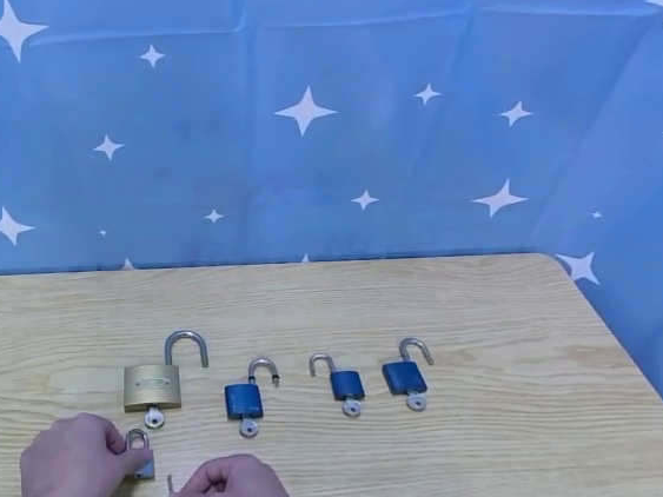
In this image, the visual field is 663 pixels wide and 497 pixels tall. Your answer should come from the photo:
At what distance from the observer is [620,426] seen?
0.665m

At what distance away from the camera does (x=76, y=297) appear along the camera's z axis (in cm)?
65.6

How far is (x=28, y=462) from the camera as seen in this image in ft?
1.412

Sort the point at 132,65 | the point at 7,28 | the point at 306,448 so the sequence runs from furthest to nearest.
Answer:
the point at 306,448 → the point at 132,65 → the point at 7,28

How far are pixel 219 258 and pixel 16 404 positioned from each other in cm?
30.9

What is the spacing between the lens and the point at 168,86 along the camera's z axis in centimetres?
52.5

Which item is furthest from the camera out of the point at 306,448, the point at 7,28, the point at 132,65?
the point at 306,448

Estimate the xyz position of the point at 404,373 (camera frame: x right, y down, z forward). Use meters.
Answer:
(0.074, 0.150, 0.654)

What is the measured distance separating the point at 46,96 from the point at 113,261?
270 mm

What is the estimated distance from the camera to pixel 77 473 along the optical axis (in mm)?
414

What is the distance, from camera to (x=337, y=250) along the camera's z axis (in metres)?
0.759

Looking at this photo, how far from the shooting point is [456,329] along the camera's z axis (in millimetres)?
720

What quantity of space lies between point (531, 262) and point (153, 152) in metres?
0.526

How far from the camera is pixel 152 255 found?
2.277ft

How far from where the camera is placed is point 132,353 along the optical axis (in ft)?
2.002

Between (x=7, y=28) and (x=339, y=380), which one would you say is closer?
(x=7, y=28)

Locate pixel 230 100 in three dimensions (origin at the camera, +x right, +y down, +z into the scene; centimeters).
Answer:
(-10.1, -16.8, 55.3)

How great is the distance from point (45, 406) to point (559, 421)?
0.533 m

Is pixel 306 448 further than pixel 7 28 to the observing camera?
Yes

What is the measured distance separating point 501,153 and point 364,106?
0.189 meters

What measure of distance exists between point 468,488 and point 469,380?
0.124 meters

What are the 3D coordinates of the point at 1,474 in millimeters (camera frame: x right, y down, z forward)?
(-315, 245, 497)

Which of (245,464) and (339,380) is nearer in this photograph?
(245,464)
